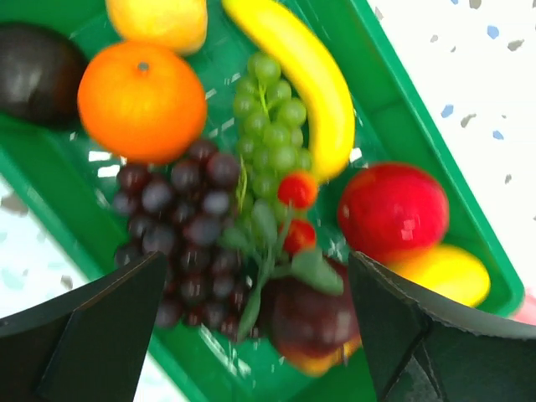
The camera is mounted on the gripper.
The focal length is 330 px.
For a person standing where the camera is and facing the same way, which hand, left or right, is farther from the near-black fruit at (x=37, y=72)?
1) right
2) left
1
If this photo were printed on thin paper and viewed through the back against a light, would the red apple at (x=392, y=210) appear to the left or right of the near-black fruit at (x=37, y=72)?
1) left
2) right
1
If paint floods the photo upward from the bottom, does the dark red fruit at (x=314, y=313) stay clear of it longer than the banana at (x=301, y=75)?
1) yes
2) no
2
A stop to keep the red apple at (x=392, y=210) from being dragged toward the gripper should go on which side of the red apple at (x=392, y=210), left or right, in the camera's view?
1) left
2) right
1
